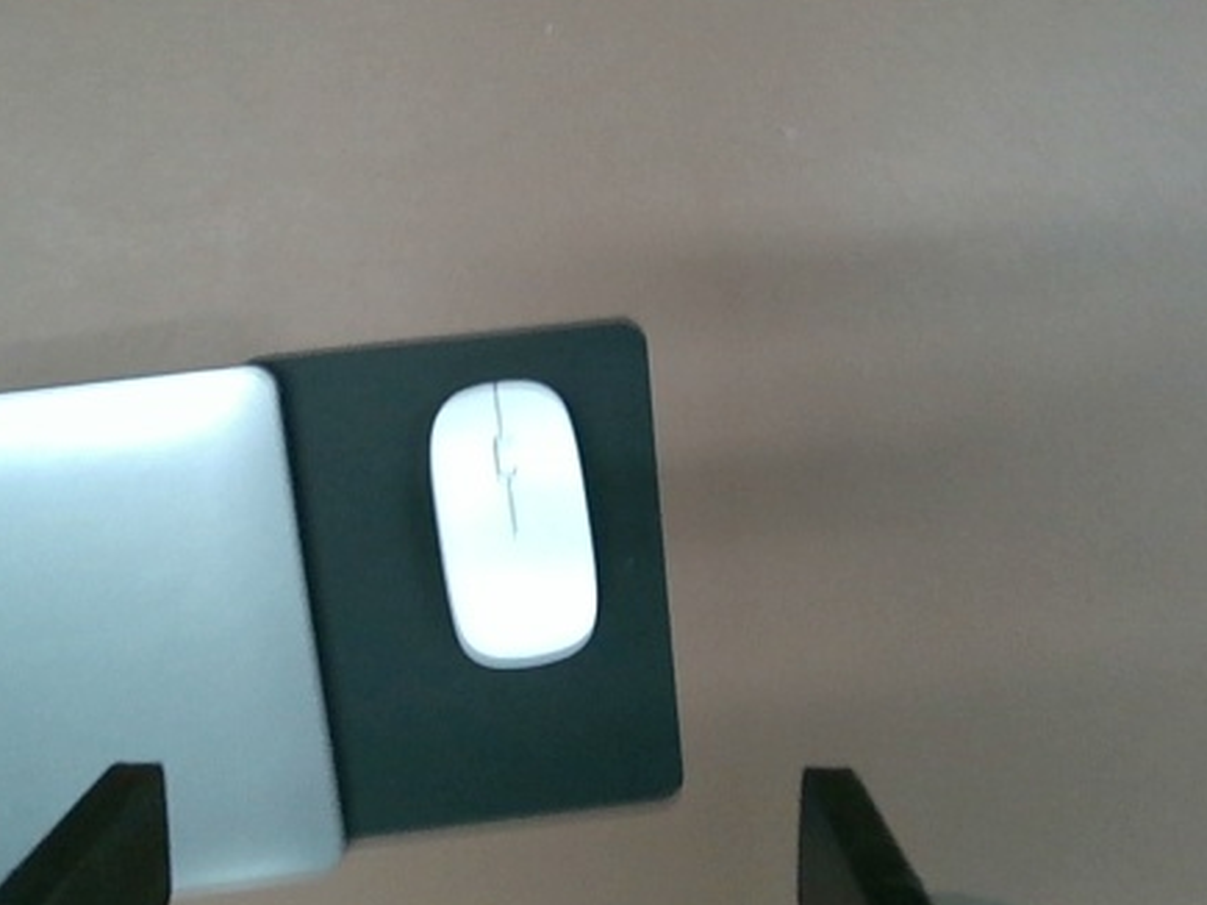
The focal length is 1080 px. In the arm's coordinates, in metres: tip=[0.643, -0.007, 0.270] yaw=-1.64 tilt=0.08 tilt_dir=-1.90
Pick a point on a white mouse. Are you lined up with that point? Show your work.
White mouse: at (506, 473)
Spot straight below the gripper: (475, 502)
Error right in the picture ~ 0.012 m
Error up in the picture ~ 0.012 m
Picture right, in the arm's axes = (cos(yaw), sin(yaw)) = (cos(-1.64), sin(-1.64)) = (-0.069, -0.998)
Picture up, in the arm's axes = (-sin(yaw), cos(yaw)) = (0.998, -0.069)
Move = error right * picture right + error up * picture up = 0.012 * (-0.069, -0.998) + 0.012 * (0.998, -0.069) = (0.011, -0.013) m
New position = tip + move = (0.643, -0.007) + (0.011, -0.013) = (0.654, -0.020) m
Distance to move = sqrt(0.011**2 + (-0.013)**2) = 0.017 m
Lined up (within 0.02 m)? 0.017 < 0.02, so yes
